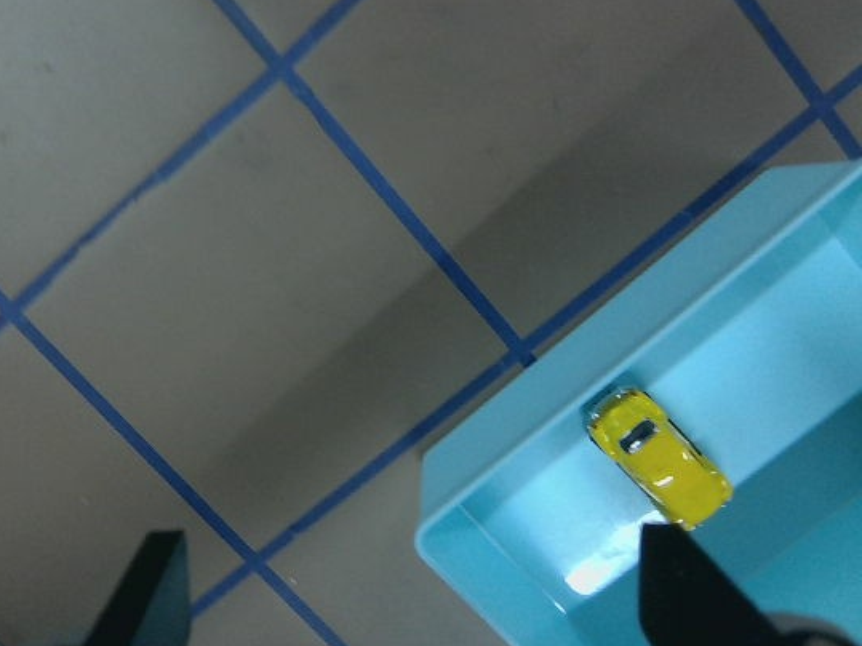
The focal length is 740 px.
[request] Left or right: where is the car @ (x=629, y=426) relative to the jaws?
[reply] right
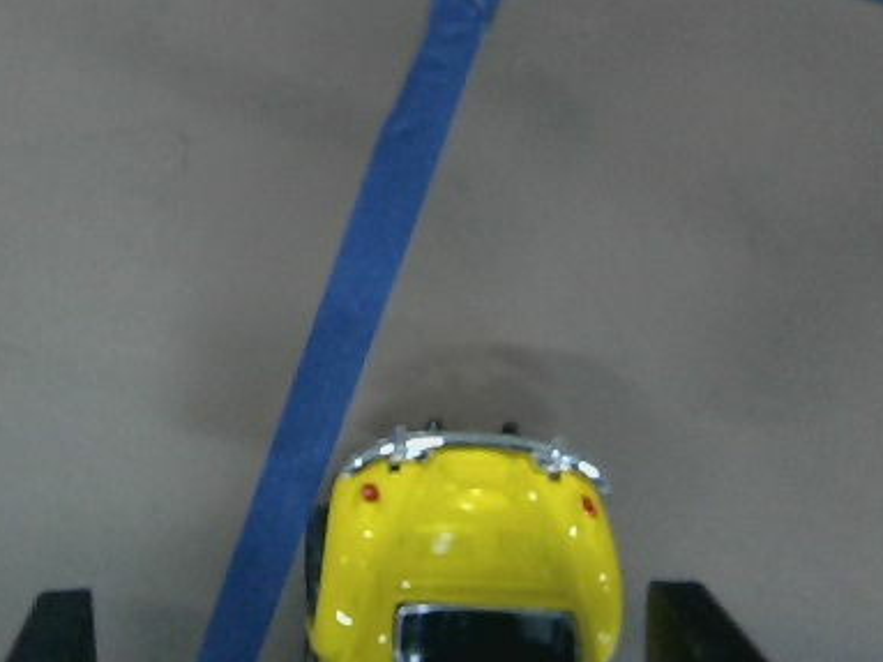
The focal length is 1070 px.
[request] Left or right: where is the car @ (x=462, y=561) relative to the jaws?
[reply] right
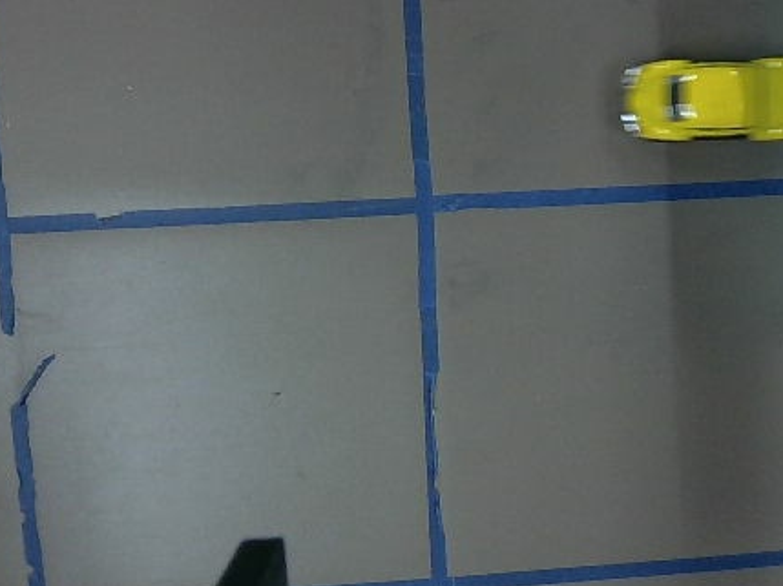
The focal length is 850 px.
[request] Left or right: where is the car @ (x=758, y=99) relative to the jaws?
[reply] right
